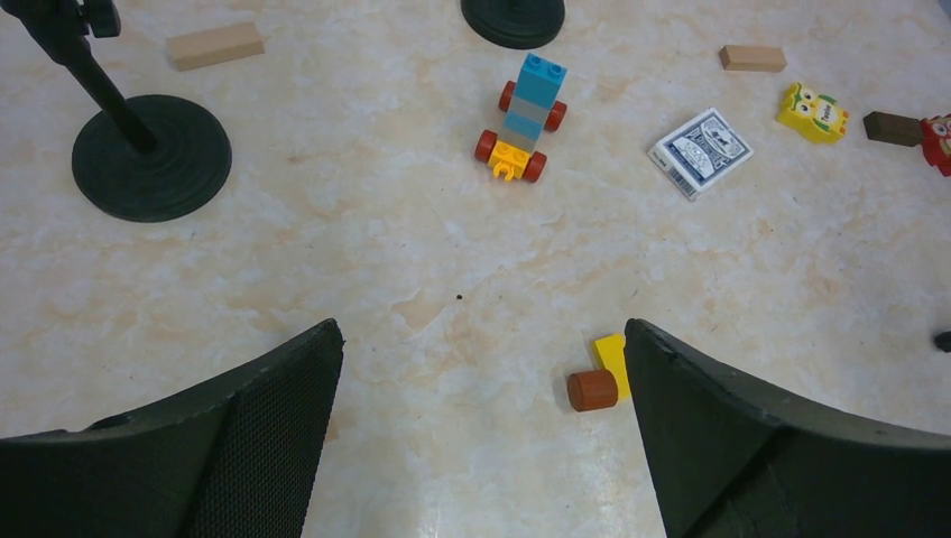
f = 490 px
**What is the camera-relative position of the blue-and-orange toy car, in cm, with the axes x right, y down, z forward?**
(3.9, -12.3, 37.8)

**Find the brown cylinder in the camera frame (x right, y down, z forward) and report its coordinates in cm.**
(8.2, 8.8, 36.3)

